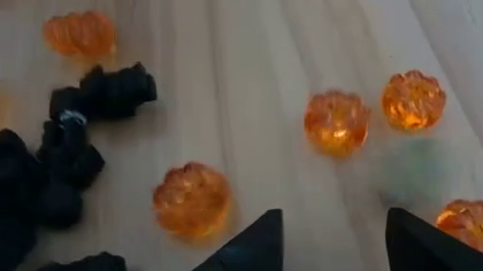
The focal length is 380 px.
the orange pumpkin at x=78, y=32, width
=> 16 mm.
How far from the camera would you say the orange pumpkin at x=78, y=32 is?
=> 137 mm.
